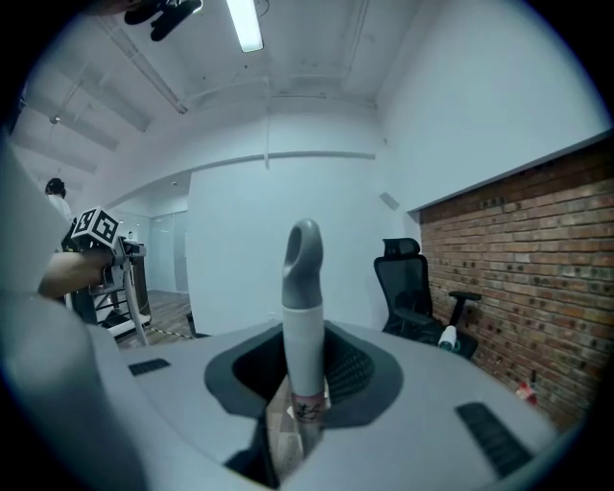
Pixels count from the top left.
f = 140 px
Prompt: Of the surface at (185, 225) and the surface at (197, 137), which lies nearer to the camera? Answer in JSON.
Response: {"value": "surface at (197, 137)"}

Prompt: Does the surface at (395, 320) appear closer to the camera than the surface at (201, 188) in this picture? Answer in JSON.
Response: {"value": true}

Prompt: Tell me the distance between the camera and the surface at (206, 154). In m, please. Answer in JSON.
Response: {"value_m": 1.4}

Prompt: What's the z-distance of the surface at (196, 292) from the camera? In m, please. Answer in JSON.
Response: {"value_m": 1.4}

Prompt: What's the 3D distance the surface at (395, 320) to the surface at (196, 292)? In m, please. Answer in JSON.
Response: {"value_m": 1.9}

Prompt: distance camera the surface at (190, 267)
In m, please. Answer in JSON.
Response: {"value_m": 1.4}

